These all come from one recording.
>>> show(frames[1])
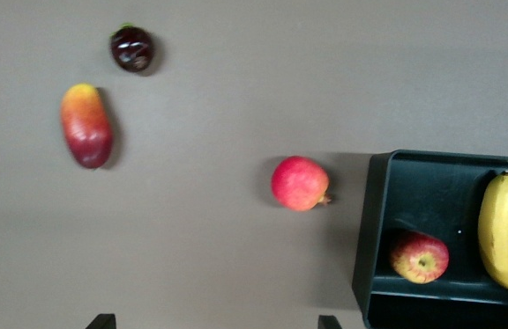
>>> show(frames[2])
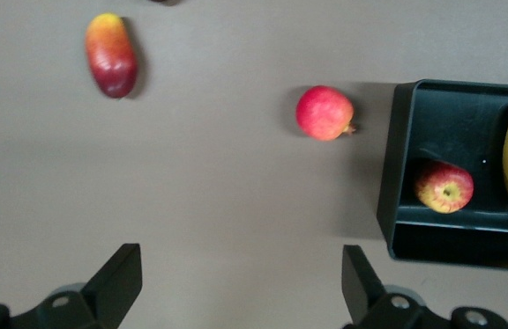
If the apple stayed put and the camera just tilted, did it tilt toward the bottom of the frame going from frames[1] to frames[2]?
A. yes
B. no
A.
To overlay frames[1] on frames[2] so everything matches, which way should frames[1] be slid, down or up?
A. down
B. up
B.
